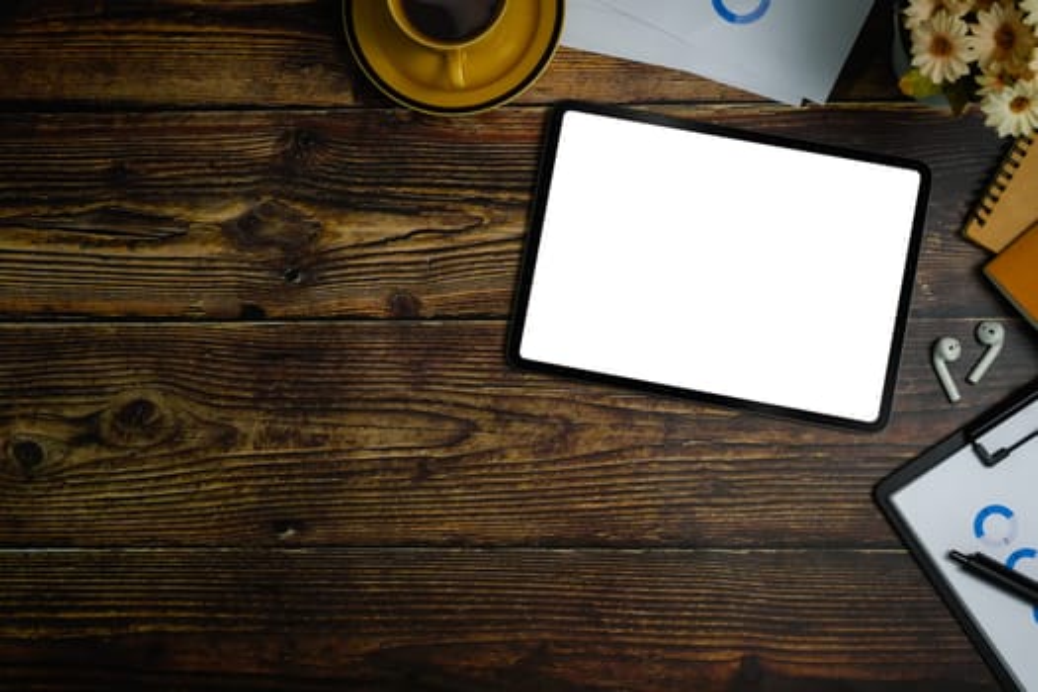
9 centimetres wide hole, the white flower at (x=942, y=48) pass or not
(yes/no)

yes

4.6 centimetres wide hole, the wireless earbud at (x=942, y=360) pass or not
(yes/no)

yes

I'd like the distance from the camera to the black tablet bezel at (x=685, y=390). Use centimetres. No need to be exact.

Roughly 99 centimetres.

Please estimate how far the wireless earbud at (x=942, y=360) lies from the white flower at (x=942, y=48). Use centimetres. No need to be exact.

The distance is about 22 centimetres.

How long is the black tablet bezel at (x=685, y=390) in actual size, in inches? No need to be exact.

It comes to about 10 inches.

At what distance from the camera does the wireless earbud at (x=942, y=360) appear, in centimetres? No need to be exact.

98 centimetres, roughly.

